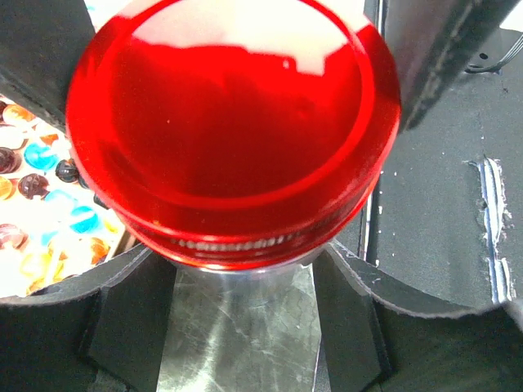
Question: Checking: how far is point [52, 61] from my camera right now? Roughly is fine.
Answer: 0.06 metres

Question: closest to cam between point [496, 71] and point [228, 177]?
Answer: Point [228, 177]

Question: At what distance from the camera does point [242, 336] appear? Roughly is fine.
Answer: 0.15 metres

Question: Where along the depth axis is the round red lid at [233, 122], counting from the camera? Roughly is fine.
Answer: 0.06 metres

